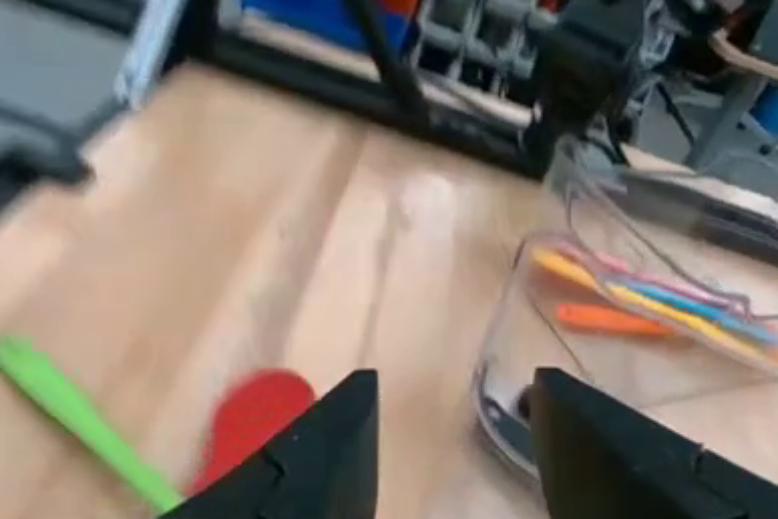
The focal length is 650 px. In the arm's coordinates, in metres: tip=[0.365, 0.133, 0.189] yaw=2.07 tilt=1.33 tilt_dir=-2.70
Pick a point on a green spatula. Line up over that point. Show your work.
Green spatula: at (73, 419)
Spot straight below the gripper: below the picture
Offset right in the picture ≈ -0.113 m
Offset up in the picture ≈ 0.124 m
Picture right, in the arm's axes = (cos(yaw), sin(yaw)) = (cos(2.07), sin(2.07)) = (-0.479, 0.878)
Picture up, in the arm's axes = (-sin(yaw), cos(yaw)) = (-0.878, -0.479)
Move = offset right * picture right + offset up * picture up = -0.113 * (-0.479, 0.878) + 0.124 * (-0.878, -0.479) = (-0.055, -0.159) m
Target = tip + move = (0.365, 0.133) + (-0.055, -0.159) = (0.310, -0.026) m
Distance to move = sqrt((-0.055)^2 + (-0.159)^2) = 0.168 m
Lined up before moving (within 0.02 m)? 0.168 >= 0.02, so no
